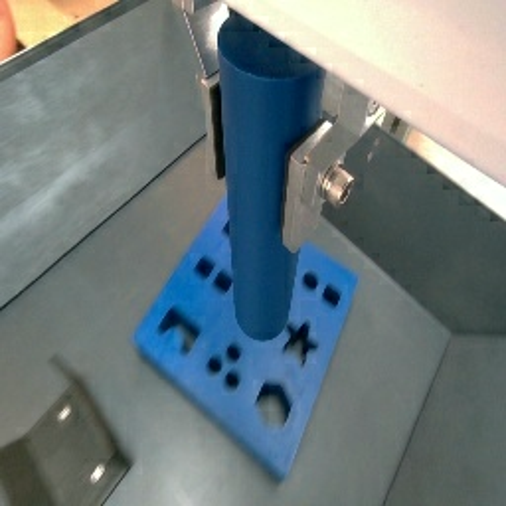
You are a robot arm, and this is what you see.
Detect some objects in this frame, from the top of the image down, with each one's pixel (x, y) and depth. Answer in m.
blue board with holes: [263, 394]; 0.418 m
black metal bracket: [70, 455]; 0.376 m

